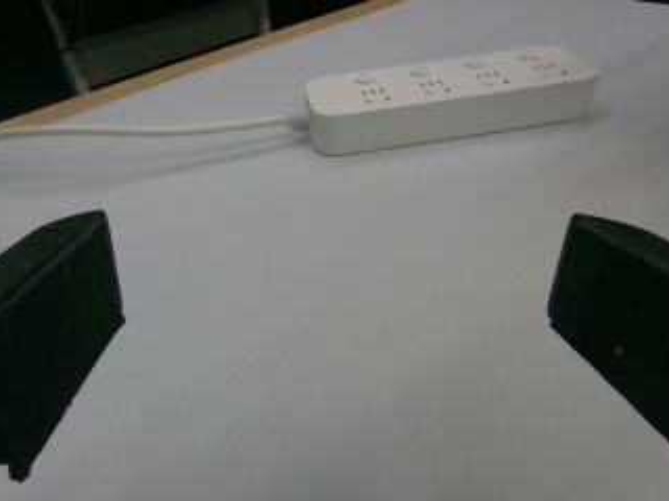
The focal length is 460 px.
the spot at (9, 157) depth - 35.3 centimeters
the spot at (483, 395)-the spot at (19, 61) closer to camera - the spot at (483, 395)
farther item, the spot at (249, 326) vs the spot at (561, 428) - the spot at (249, 326)
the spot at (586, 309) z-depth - 8.7 centimeters
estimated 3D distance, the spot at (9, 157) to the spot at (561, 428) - 42.0 centimeters
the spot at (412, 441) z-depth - 16.8 centimeters
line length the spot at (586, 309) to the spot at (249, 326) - 15.3 centimeters
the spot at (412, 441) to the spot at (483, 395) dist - 3.5 centimeters
